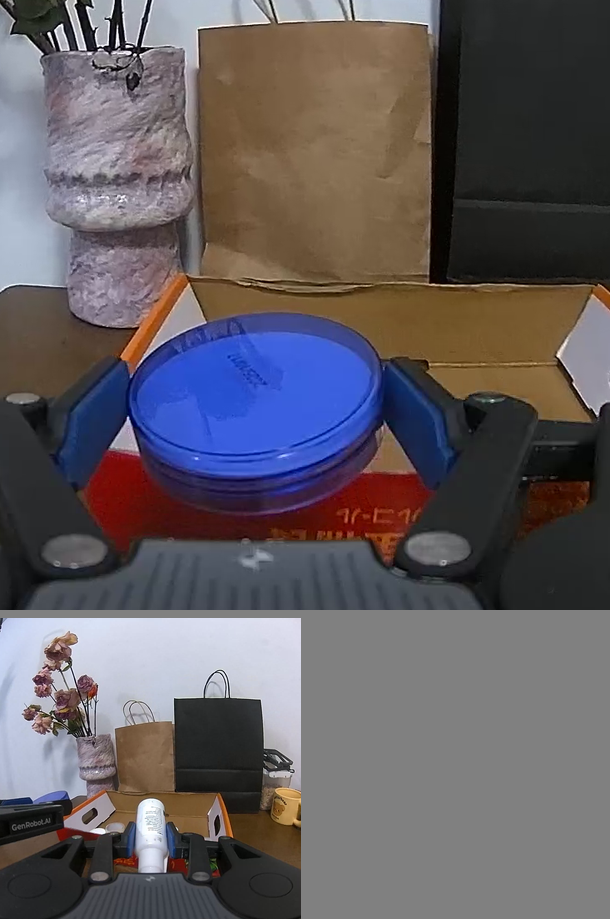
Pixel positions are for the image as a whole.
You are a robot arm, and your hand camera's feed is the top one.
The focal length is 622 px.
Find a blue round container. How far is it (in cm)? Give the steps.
Position in the image: (257, 391)
Endpoints: (129, 413), (382, 413)
Size in pixels = 382 - 129 = 253 px
True size ~ 5.8 cm
Depth = focal length * true size / size in pixels = 622 * 5.8 / 253 = 14.3 cm
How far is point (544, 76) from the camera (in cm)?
44.6
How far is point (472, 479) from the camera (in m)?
0.08
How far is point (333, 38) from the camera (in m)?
0.51
